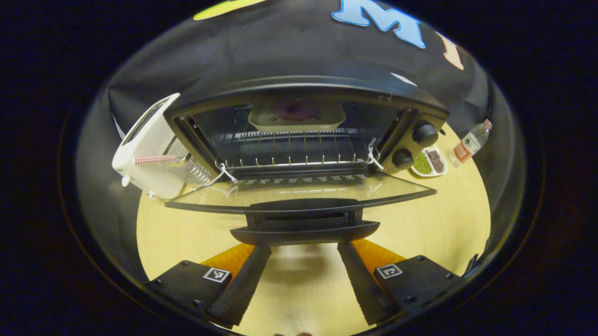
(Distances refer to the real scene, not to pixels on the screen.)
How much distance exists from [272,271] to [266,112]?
0.969 ft

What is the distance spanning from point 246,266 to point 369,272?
82 millimetres

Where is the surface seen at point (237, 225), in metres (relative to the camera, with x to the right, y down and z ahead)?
(-0.101, 0.100, 0.214)

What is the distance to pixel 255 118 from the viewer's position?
233 mm

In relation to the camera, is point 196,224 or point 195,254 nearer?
point 195,254

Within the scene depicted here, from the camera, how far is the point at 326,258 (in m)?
0.180

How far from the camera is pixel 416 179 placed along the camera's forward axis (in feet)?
0.825

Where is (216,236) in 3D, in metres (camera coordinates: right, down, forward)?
(-0.142, 0.126, 0.204)

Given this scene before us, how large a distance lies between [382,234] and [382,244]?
18 mm

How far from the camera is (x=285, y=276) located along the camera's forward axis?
16.6 centimetres

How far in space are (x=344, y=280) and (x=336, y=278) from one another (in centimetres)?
1.4

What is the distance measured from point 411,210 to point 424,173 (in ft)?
0.379

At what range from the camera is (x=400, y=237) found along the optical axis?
186 millimetres

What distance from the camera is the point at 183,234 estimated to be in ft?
0.672

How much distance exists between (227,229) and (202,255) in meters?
0.083

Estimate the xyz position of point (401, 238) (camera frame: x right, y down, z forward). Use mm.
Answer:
(172, 128, 184)

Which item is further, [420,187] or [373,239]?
[420,187]

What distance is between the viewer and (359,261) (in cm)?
8.2

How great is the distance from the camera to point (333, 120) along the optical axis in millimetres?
223

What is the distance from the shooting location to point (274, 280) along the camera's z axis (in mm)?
161
